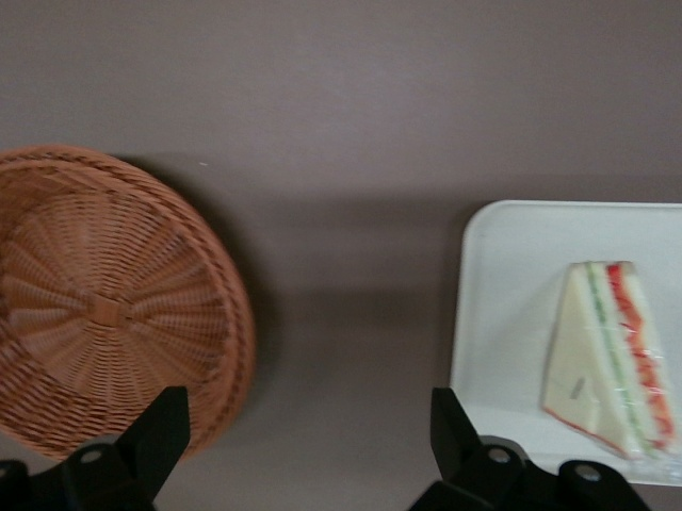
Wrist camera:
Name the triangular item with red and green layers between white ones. A wedge-shaped sandwich
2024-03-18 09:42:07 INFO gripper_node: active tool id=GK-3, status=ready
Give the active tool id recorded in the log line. GK-3
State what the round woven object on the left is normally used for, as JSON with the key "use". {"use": "holding or serving items such as bread or fruit"}
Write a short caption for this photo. Robot gripper above a tabletop meal setup
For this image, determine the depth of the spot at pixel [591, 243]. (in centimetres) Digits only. 34
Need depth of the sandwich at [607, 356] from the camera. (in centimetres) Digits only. 30
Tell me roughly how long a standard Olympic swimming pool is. A standard Olympic swimming pool is 50 metres long.
